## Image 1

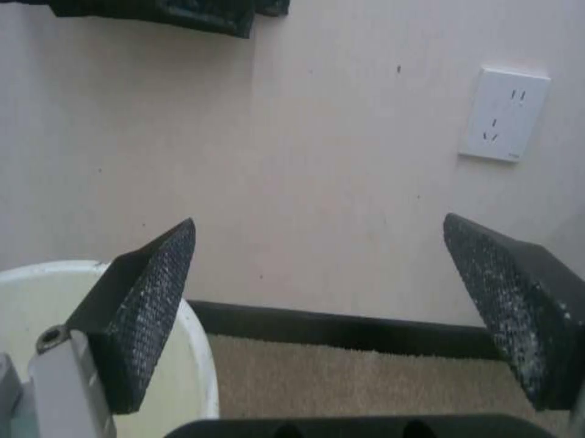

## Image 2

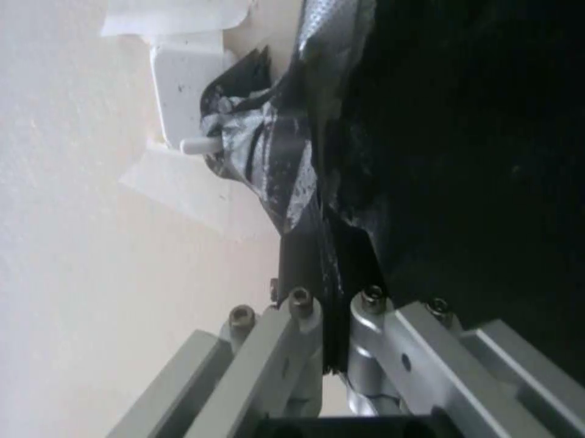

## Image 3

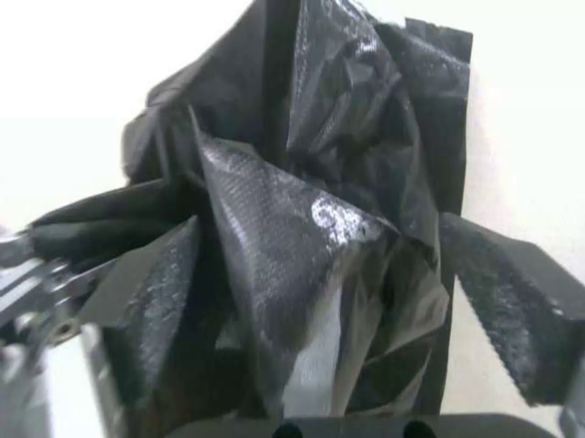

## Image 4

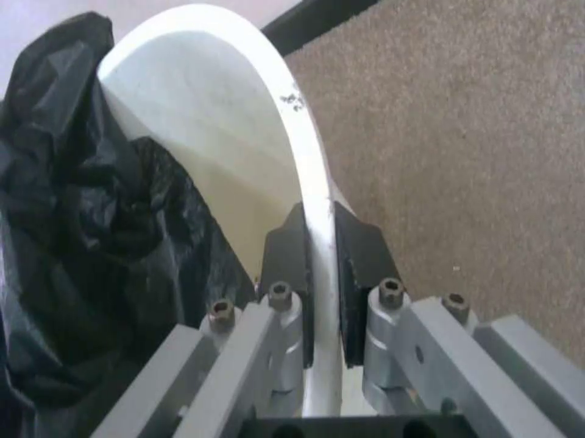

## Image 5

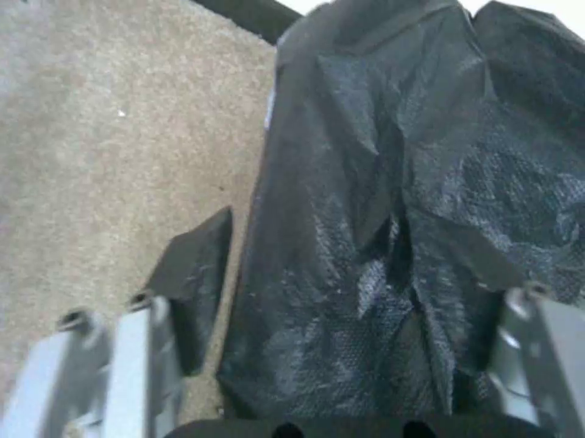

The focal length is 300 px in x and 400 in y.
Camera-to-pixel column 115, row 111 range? 0.390 meters.
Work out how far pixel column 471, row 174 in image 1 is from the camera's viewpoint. 0.421 meters.
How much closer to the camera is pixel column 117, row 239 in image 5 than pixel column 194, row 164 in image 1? 0.072 meters.
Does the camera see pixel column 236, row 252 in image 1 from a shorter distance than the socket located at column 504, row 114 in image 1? No.
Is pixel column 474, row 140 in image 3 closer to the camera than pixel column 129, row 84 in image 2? No.
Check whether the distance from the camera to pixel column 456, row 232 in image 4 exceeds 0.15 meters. Yes.
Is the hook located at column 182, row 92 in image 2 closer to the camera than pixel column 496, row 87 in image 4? Yes.
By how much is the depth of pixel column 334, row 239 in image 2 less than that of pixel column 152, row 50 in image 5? 0.301 meters.
